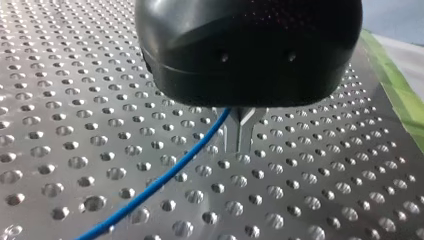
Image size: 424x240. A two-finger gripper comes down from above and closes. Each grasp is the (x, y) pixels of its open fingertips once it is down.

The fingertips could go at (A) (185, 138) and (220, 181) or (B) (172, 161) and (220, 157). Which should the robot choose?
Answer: A

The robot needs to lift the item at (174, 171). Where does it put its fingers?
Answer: [[169, 137], [220, 189]]

